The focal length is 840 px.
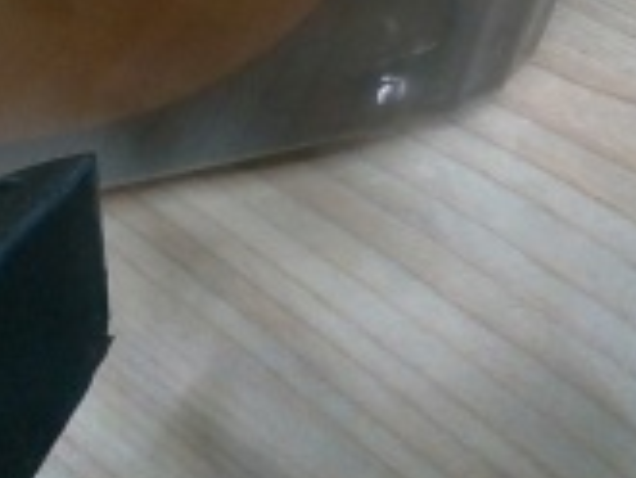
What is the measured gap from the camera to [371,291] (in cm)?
12.9

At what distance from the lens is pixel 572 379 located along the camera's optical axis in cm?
12.2

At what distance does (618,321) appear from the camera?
125 mm

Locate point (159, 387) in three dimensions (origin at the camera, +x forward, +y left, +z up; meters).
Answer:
(0.124, 0.023, -0.021)

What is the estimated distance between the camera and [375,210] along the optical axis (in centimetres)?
13.6

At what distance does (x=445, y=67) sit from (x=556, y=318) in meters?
0.043

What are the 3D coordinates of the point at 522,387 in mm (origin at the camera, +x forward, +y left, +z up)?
(122, -30, -21)

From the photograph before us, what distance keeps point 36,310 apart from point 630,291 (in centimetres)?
8.9

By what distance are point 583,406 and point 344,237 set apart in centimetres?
4.4

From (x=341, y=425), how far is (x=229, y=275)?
2.9cm

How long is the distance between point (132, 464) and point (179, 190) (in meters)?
0.044

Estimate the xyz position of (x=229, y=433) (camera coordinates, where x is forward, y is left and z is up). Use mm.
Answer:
(120, 12, -27)

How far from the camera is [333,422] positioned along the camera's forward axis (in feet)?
0.395

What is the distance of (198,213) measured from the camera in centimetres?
13.7

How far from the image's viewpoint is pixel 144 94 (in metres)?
0.113

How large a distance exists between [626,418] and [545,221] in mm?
32

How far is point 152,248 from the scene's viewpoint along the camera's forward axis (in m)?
0.134

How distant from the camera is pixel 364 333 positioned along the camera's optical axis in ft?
0.414
